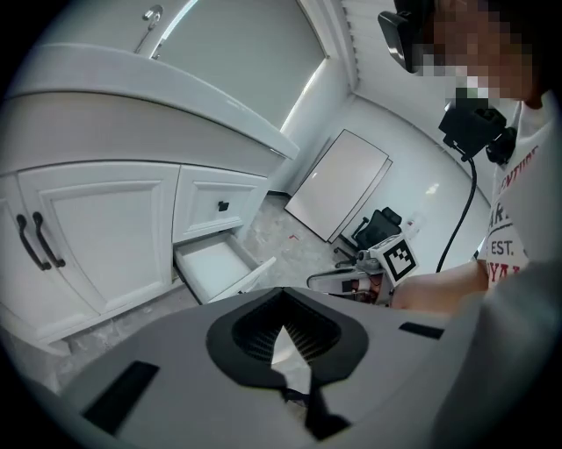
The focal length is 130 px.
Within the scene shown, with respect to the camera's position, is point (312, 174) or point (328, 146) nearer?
point (312, 174)

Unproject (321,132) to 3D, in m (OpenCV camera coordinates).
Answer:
(0.813, -1.857, 2.326)

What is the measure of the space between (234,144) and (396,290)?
17.35 inches

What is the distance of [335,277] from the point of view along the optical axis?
205 mm

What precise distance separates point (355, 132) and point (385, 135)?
0.605m

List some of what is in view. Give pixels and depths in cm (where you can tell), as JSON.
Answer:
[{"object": "open drawer", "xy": [218, 267], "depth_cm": 48.8}, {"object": "black office chair", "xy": [377, 231], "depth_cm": 180.2}, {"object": "sink counter", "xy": [135, 81]}, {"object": "white panel", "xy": [338, 184], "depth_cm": 201.6}]

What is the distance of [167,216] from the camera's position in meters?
0.251

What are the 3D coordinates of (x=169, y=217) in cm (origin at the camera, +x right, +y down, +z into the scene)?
(-26.7, -1.4, 25.8)

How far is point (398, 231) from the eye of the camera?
168.4cm

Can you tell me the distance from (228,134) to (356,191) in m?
2.149

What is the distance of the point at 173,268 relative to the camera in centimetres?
39.4

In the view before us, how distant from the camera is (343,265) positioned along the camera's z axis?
167.6 cm

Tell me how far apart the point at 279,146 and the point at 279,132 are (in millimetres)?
43

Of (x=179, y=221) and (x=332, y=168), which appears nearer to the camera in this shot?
(x=179, y=221)

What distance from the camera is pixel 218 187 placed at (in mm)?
325

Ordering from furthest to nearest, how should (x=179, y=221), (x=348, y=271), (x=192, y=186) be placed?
(x=179, y=221) > (x=192, y=186) > (x=348, y=271)

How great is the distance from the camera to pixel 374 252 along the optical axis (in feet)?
0.643

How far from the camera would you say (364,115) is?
6.437ft
